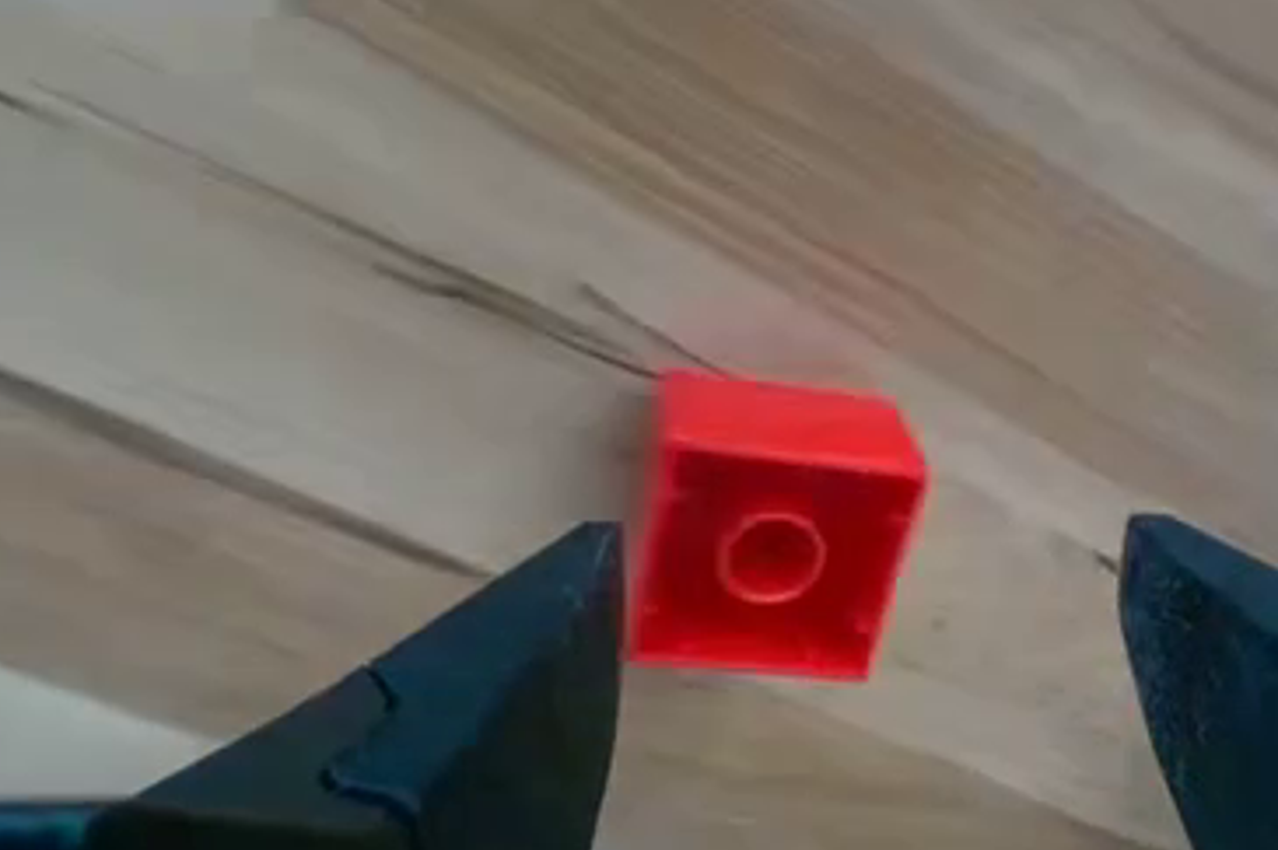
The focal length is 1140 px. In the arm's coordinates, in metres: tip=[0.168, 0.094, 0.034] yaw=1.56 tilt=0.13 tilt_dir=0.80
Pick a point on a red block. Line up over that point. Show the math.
Red block: at (793, 470)
Going straight down, the gripper lands at: (840, 414)
Error right in the picture ≈ -0.006 m
Error up in the picture ≈ -0.004 m
Picture right, in the arm's axes = (cos(yaw), sin(yaw)) = (cos(1.56), sin(1.56)) = (0.011, 1.000)
Picture up, in the arm's axes = (-sin(yaw), cos(yaw)) = (-1.000, 0.011)
Move = error right · picture right + error up · picture up = -0.006 · (0.011, 1.000) + (-0.004) · (-1.000, 0.011) = (0.004, -0.006) m
New position = tip + move = (0.168, 0.094) + (0.004, -0.006) = (0.172, 0.088) m
Distance to move = √(0.004² + (-0.006)²) = 0.007 m
Already lined up (within 0.02 m)? 0.007 < 0.02, so yes
